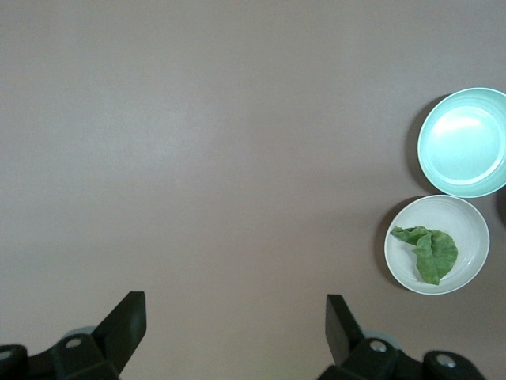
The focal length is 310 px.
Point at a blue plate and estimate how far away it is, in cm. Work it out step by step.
Position in the image: (462, 134)
Endpoints: (461, 90), (461, 197)
Span in the image = 197 - 90 = 107 px
Physical span: about 19.5 cm
Depth = focal length * physical span / span in the image = 310 * 19.5 / 107 = 56.5 cm
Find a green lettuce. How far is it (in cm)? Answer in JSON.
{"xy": [436, 252], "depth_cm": 58.9}
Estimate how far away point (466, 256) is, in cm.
60.0
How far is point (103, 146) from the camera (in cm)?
59.4
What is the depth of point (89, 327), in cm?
63.4
